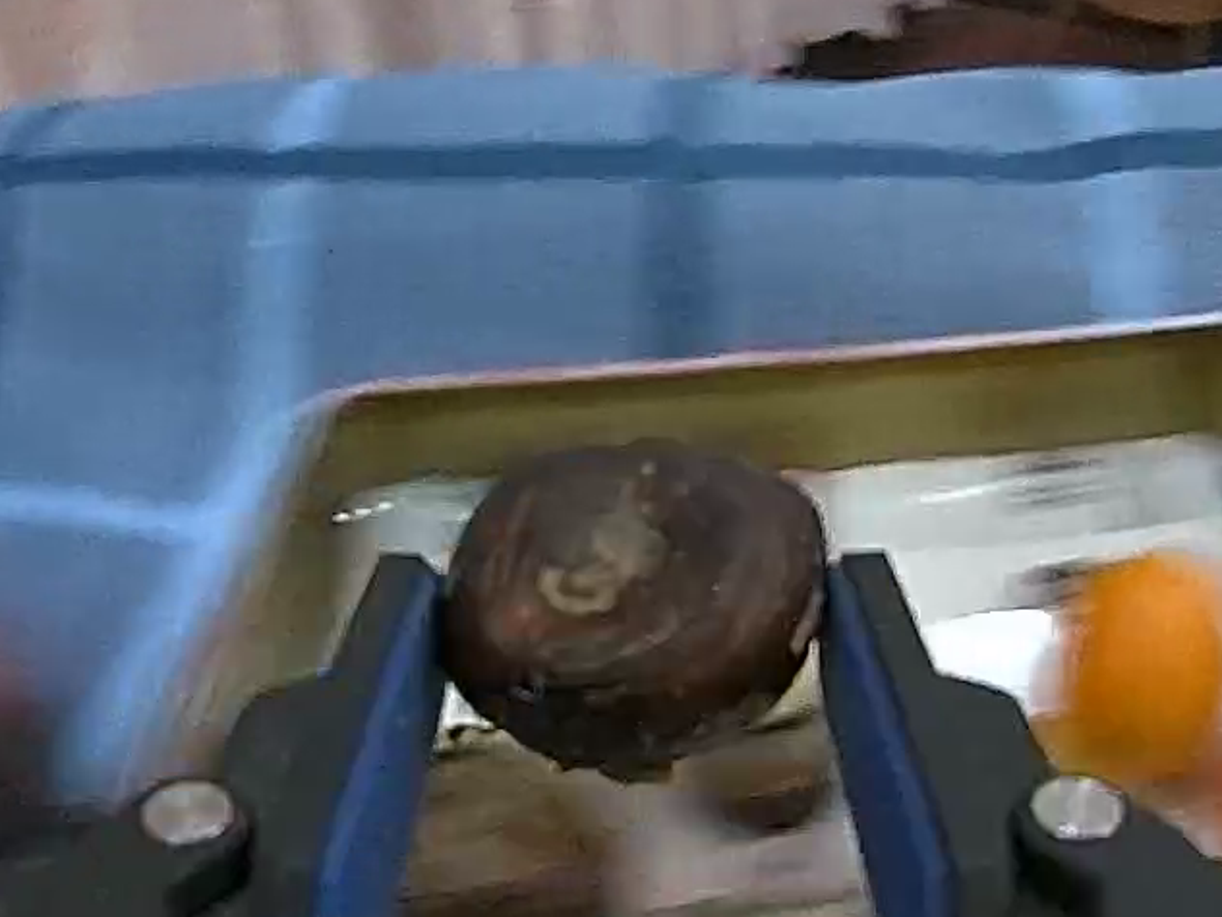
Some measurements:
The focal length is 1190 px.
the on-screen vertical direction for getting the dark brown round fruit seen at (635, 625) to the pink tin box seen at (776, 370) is up
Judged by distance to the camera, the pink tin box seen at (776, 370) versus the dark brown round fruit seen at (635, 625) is farther.
